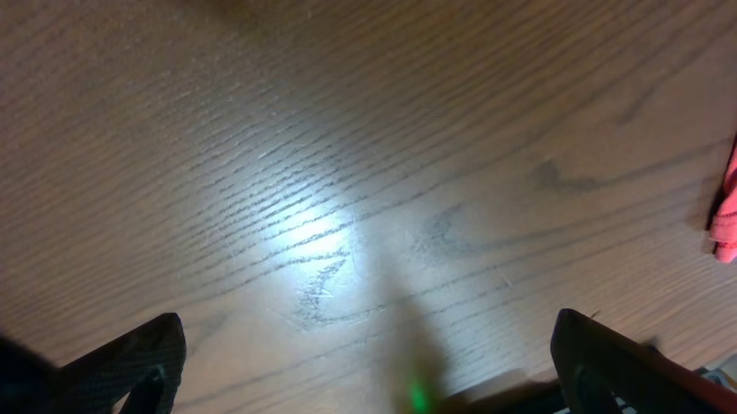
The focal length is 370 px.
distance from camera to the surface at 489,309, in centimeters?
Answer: 26.0 cm
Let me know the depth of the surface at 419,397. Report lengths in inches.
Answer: 11.6 in
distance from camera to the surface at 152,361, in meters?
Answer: 0.083 m
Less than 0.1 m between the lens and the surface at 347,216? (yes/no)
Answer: no
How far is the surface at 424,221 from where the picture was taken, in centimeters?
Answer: 22.1 cm
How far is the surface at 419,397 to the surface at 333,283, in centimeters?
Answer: 13.6 cm
